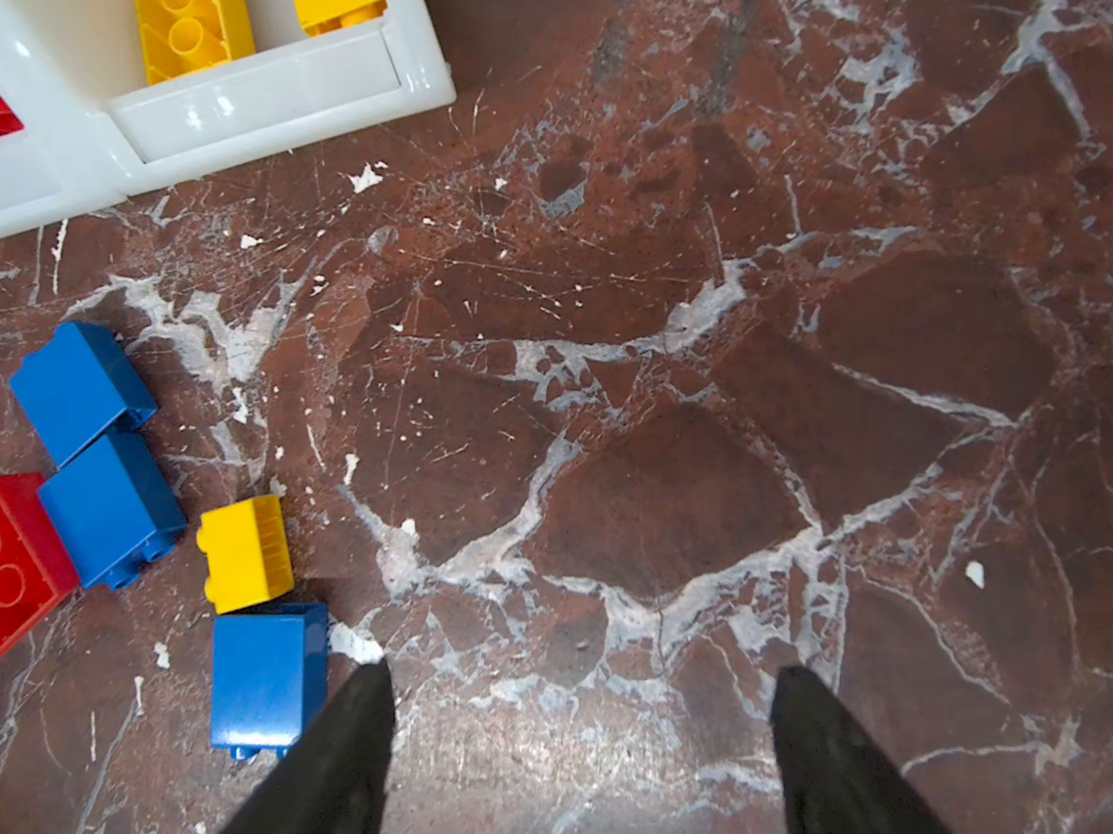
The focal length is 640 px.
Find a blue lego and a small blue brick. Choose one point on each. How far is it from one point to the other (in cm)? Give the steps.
Blue lego: pixel (78, 386), depth ≈ 22.7 cm
Small blue brick: pixel (109, 500), depth ≈ 22.0 cm
Gap across the image ≈ 4.0 cm
Depth gap = 22.7 − 22.0 = 0.7 cm
Total distance = √(gap across the image² + depth gap²) = √(4.0² + 0.7²) = 4.1 cm
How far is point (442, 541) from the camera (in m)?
0.221
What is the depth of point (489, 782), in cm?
21.0
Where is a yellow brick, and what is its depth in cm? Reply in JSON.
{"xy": [241, 540], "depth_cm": 21.3}
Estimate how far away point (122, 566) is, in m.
0.221
